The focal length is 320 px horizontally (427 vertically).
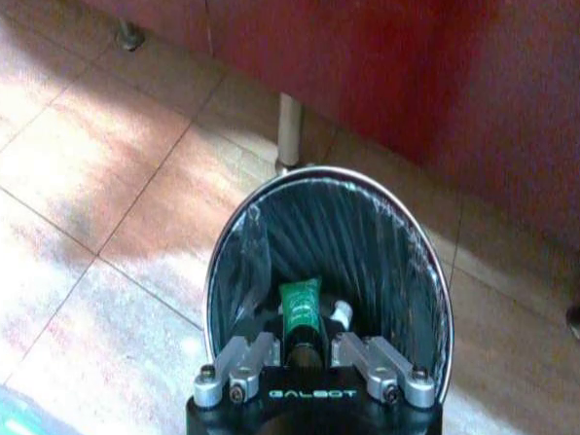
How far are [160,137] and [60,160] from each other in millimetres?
223

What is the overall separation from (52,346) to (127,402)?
0.555 feet

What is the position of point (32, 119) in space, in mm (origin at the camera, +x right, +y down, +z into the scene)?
(-622, -178, 760)

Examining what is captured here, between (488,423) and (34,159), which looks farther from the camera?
(34,159)

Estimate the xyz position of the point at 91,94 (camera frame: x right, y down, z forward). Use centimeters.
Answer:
(-50.4, -23.4, 80.5)

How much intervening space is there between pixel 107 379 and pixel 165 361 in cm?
10.3

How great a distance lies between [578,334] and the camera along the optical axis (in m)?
0.608

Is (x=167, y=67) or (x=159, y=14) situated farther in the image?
(x=167, y=67)

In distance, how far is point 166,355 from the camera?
0.584 metres

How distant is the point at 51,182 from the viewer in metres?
0.703

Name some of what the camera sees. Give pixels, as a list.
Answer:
- bin (334, 236)

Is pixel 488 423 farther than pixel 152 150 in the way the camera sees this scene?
No

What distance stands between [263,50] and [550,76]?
0.366 m

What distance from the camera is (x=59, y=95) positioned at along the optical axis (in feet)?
2.603

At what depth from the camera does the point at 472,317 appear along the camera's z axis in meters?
0.622

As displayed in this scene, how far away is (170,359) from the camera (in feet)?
1.911

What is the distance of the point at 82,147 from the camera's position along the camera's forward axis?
0.745m

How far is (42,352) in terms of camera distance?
0.568 m
